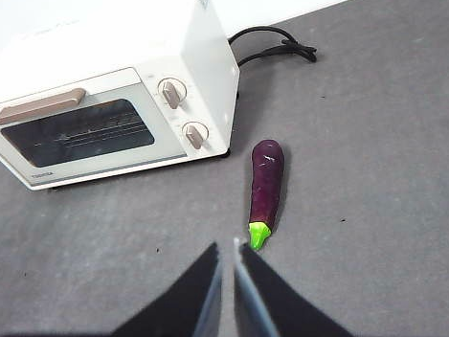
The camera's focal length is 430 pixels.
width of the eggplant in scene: 1.5 in
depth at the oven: 22.8 in
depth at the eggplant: 21.7 in
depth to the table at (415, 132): 22.4 in
